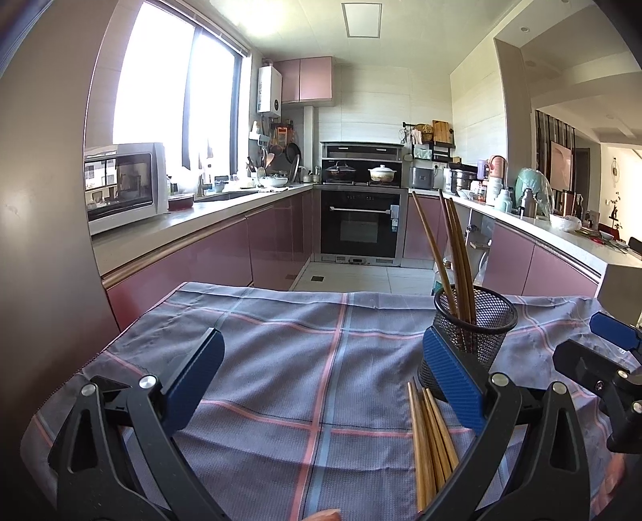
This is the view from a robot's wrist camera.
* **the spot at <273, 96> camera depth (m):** 2.09
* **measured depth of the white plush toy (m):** Not in the image.
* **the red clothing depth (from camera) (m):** Not in this picture.
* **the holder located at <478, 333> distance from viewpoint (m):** 0.17
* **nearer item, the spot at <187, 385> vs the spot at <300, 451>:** spot at <187, 385>
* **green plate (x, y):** Not in the image.
